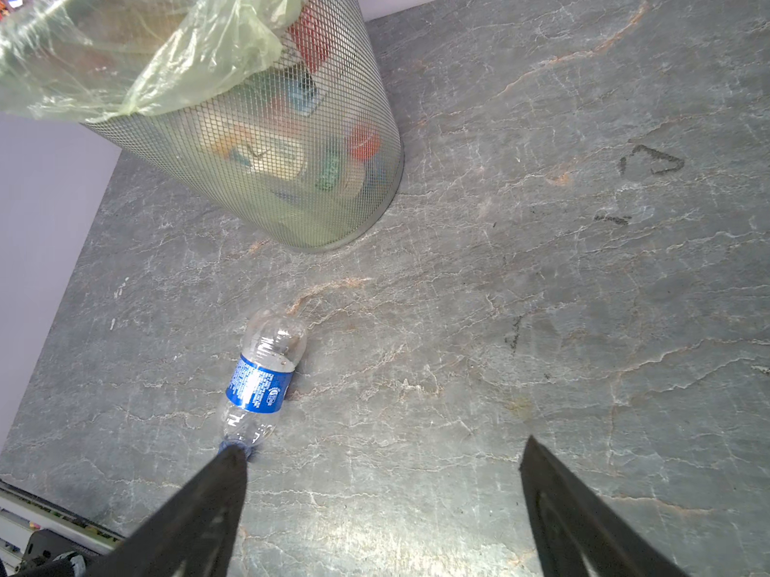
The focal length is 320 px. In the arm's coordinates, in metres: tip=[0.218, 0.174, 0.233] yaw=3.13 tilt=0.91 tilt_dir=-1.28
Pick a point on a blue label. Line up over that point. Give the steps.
Blue label: pixel (258, 387)
Spot straight below the gripper: (471, 431)
Gap right in the picture ≈ -0.192 m
Gap up in the picture ≈ 0.038 m
Picture right, in the arm's axes = (cos(yaw), sin(yaw)) = (cos(3.13), sin(3.13)) = (-1.000, 0.012)
Picture up, in the arm's axes = (-sin(yaw), cos(yaw)) = (-0.012, -1.000)
Move = gap right * picture right + gap up * picture up = -0.192 * (-1.000, 0.012) + 0.038 * (-0.012, -1.000) = (0.192, -0.040) m
Target = tip + move = (0.218, 0.174) + (0.192, -0.040) = (0.410, 0.134) m
Distance to move = sqrt(0.192^2 + (-0.040)^2) = 0.196 m
Lined up before moving (within 0.02 m)? 0.196 >= 0.02, so no
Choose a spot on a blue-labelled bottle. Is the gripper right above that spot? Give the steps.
Blue-labelled bottle: pixel (254, 417)
Spot straight below the gripper: (471, 431)
Gap right in the picture ≈ -0.220 m
Gap up in the picture ≈ 0.012 m
Picture right, in the arm's axes = (cos(yaw), sin(yaw)) = (cos(3.13), sin(3.13)) = (-1.000, 0.012)
Picture up, in the arm's axes = (-sin(yaw), cos(yaw)) = (-0.012, -1.000)
Move = gap right * picture right + gap up * picture up = -0.220 * (-1.000, 0.012) + 0.012 * (-0.012, -1.000) = (0.220, -0.015) m
Target = tip + move = (0.218, 0.174) + (0.220, -0.015) = (0.438, 0.159) m
Distance to move = sqrt(0.220^2 + (-0.015)^2) = 0.221 m
Lined up (within 0.02 m)? 0.221 >= 0.02, so no
